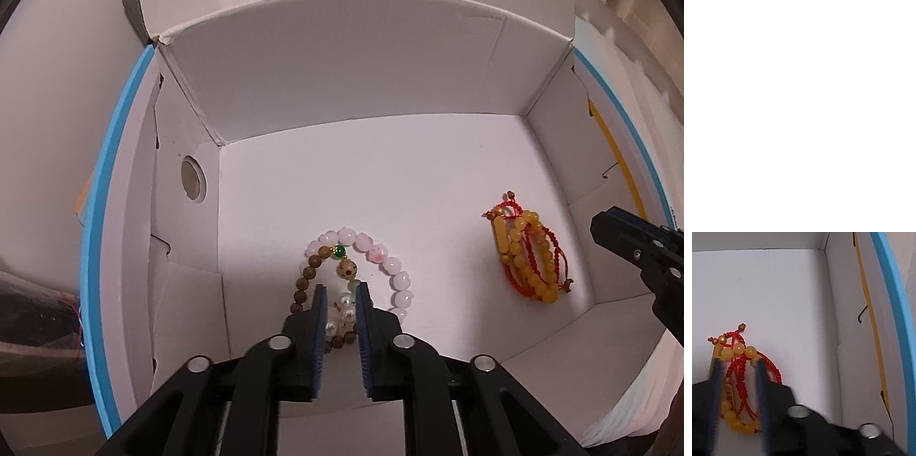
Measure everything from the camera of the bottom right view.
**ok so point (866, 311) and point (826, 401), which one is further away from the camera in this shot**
Point (826, 401)

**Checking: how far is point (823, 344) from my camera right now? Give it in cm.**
Approximately 22.2 cm

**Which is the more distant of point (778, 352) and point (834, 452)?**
Point (778, 352)

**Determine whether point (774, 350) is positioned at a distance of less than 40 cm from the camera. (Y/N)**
Y

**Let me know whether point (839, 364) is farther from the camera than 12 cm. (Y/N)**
Y

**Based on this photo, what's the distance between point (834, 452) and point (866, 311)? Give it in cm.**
Approximately 10.7 cm

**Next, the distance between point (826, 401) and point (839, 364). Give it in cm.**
Approximately 3.5 cm

